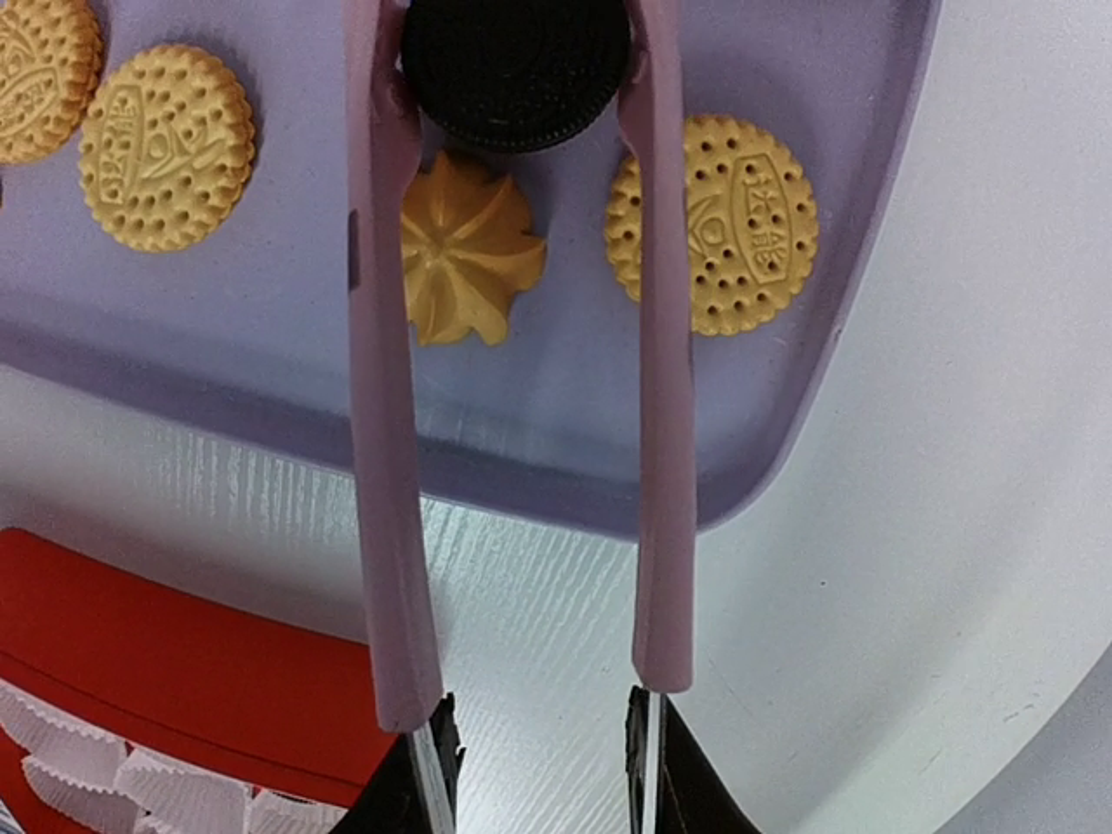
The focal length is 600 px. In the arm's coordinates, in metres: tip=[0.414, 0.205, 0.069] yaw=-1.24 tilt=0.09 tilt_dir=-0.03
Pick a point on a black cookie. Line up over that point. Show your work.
Black cookie: pixel (515, 68)
Going straight down, the gripper lands at: (530, 518)
Gap right in the picture ≈ -0.001 m
Gap up in the picture ≈ 0.107 m
Picture right, in the arm's axes = (cos(yaw), sin(yaw)) = (cos(-1.24), sin(-1.24)) = (0.325, -0.946)
Picture up, in the arm's axes = (-sin(yaw), cos(yaw)) = (0.946, 0.325)
Move = gap right · picture right + gap up · picture up = -0.001 · (0.325, -0.946) + 0.107 · (0.946, 0.325) = (0.101, 0.036) m
Goal = tip + move = (0.414, 0.205) + (0.101, 0.036) = (0.515, 0.241) m
Distance to move = √(0.101² + 0.036²) = 0.107 m
Lined up already (within 0.02 m)? 0.107 ≥ 0.02, so no
